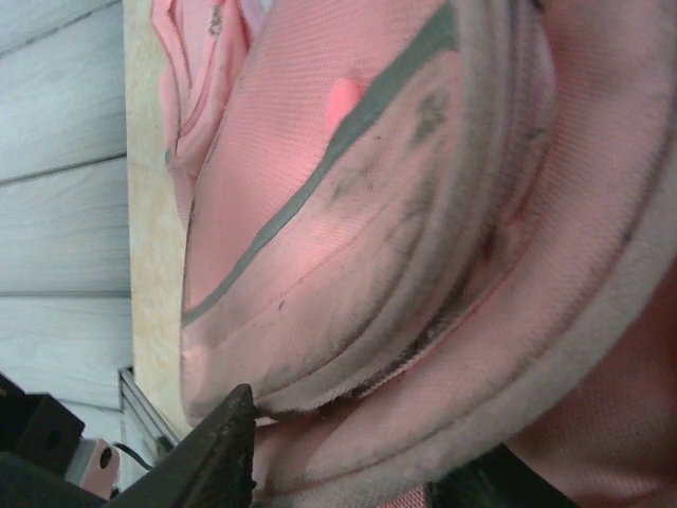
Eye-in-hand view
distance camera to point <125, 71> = 556 mm
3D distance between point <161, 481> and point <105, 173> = 679 mm
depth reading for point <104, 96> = 609 mm
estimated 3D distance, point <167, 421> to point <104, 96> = 477 mm
